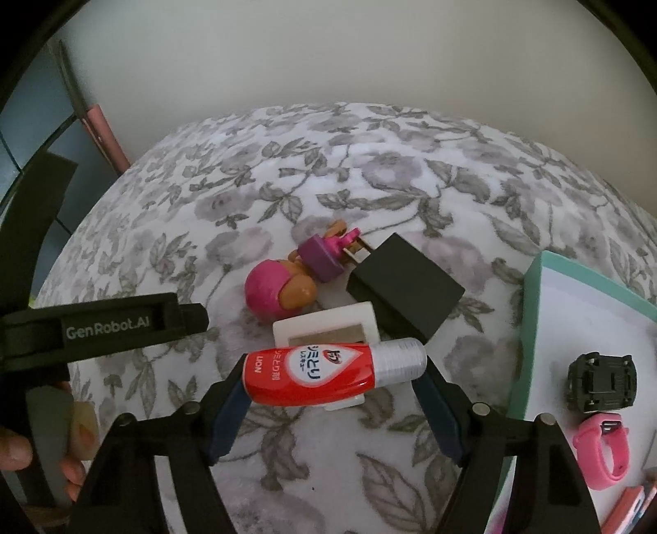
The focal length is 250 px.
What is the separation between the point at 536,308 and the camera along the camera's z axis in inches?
3.99

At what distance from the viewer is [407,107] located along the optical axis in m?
0.303

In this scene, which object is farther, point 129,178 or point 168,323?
point 129,178

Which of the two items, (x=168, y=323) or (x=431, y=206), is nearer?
(x=168, y=323)

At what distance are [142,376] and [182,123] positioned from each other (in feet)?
2.535

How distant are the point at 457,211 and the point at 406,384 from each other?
138mm

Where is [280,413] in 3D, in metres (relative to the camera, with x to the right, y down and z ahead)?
(-0.030, 0.069, 0.127)

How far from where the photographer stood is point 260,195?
22.5 cm

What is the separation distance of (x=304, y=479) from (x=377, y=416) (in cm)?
5.3

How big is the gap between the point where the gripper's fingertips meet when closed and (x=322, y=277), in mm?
46

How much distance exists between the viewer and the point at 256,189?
226 millimetres

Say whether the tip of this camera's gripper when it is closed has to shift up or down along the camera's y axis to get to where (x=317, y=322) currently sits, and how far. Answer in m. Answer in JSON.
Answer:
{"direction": "up", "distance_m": 0.021}

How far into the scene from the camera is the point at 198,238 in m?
0.215

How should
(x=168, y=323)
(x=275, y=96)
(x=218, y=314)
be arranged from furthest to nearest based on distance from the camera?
(x=275, y=96)
(x=218, y=314)
(x=168, y=323)

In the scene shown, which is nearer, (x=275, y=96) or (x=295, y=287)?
(x=295, y=287)

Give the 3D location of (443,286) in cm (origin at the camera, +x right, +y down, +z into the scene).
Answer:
(5.6, -0.2, 12.0)

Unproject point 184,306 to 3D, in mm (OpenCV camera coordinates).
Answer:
(-89, 10, 132)

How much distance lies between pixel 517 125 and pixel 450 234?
0.989 feet

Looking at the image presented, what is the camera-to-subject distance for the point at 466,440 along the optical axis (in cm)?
5.9

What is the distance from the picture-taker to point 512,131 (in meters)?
0.259

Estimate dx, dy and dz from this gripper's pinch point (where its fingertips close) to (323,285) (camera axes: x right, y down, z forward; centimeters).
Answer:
(-0.7, -3.9, 3.5)

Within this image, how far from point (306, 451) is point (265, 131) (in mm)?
406

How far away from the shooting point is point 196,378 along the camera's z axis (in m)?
0.145

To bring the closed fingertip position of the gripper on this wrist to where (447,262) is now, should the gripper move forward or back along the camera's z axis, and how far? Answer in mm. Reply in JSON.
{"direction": "forward", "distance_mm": 28}

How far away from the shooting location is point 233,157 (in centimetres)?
29.9

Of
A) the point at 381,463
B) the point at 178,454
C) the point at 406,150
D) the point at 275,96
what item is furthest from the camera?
the point at 275,96

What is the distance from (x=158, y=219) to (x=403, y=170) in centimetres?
29.3
